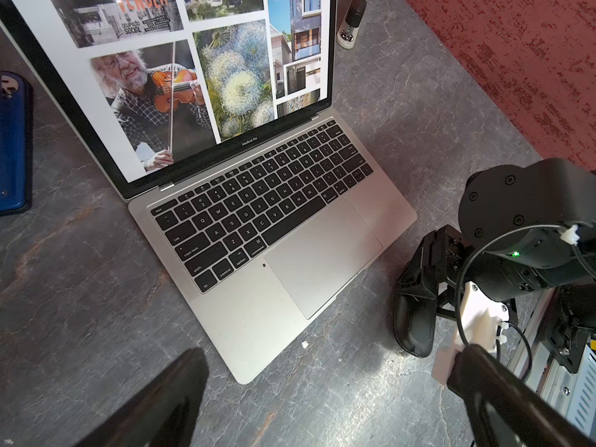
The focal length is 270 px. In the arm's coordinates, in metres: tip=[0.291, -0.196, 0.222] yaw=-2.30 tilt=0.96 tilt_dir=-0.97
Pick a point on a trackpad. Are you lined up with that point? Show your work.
Trackpad: pixel (321, 256)
Going straight down, the gripper lands at: (267, 351)
Gap right in the picture ~ 0.056 m
Gap up in the picture ~ 0.098 m
Picture right, in the arm's axes = (cos(yaw), sin(yaw)) = (cos(-2.30), sin(-2.30)) = (-0.666, -0.746)
Picture up, in the arm's axes = (-sin(yaw), cos(yaw)) = (0.746, -0.666)
Move = gap right * picture right + gap up * picture up = 0.056 * (-0.666, -0.746) + 0.098 * (0.746, -0.666) = (0.036, -0.107) m
Target = tip + move = (0.291, -0.196) + (0.036, -0.107) = (0.327, -0.303) m
Distance to move = sqrt(0.036**2 + (-0.107)**2) = 0.113 m
Lined up (within 0.02 m)? 0.113 >= 0.02, so no
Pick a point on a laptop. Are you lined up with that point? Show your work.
Laptop: pixel (182, 69)
Going straight down, the gripper lands at: (267, 351)
Gap right in the picture ~ -0.113 m
Gap up in the picture ~ 0.225 m
Picture right, in the arm's axes = (cos(yaw), sin(yaw)) = (cos(-2.30), sin(-2.30)) = (-0.666, -0.746)
Picture up, in the arm's axes = (-sin(yaw), cos(yaw)) = (0.746, -0.666)
Move = gap right * picture right + gap up * picture up = -0.113 * (-0.666, -0.746) + 0.225 * (0.746, -0.666) = (0.243, -0.066) m
Target = tip + move = (0.291, -0.196) + (0.243, -0.066) = (0.534, -0.262) m
Distance to move = sqrt(0.243**2 + (-0.066)**2) = 0.252 m
Lined up (within 0.02 m)? 0.252 >= 0.02, so no
